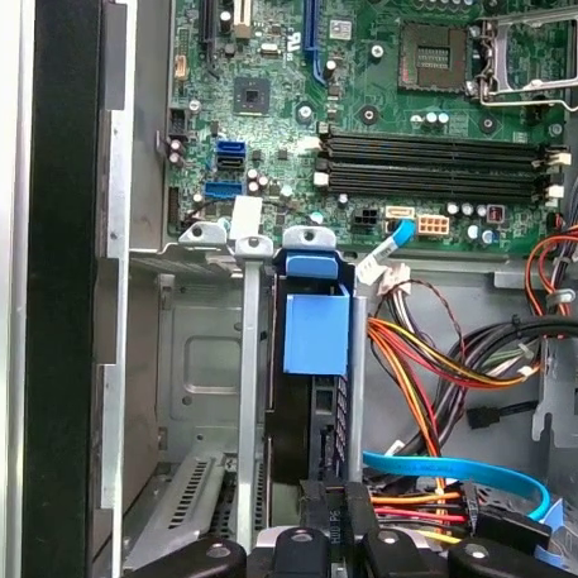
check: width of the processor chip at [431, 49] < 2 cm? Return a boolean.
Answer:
false
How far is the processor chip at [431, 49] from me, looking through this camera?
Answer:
30.4 cm
